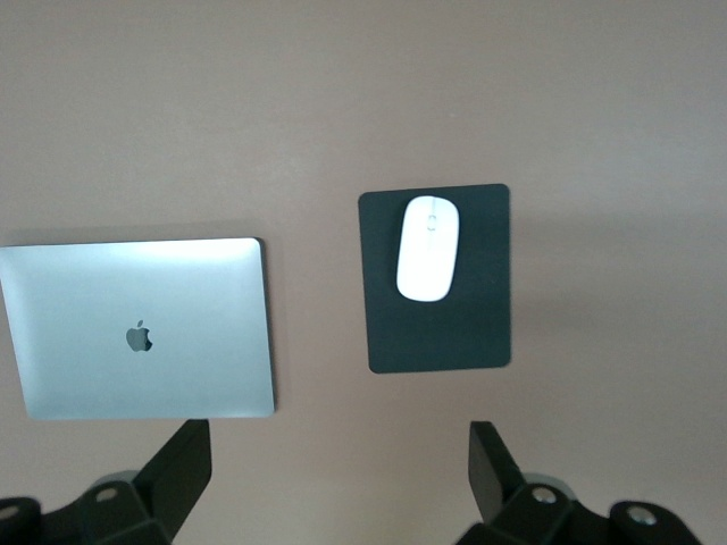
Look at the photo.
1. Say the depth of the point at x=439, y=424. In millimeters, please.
525 millimeters
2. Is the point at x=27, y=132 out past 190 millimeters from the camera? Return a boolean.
true
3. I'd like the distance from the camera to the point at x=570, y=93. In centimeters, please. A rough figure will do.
45 centimeters
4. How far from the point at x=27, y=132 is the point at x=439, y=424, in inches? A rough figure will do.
22 inches
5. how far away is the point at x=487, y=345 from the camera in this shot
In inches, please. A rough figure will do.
20 inches
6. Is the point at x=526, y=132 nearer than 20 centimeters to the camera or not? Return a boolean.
false
